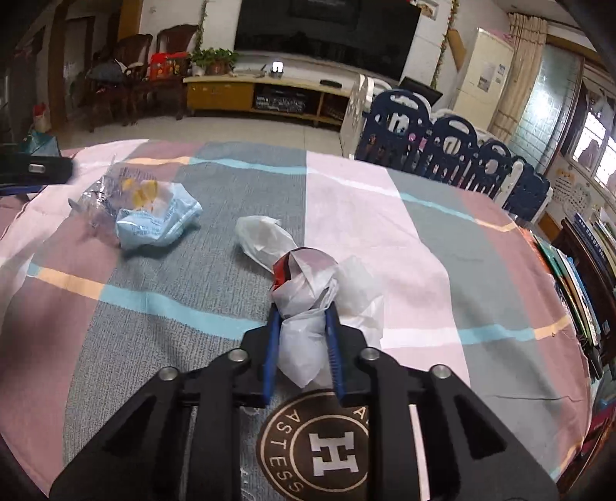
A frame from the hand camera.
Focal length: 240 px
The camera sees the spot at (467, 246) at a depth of 0.253 metres.
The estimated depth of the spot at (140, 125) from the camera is 1.594 metres.
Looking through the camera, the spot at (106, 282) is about 0.133 metres away.
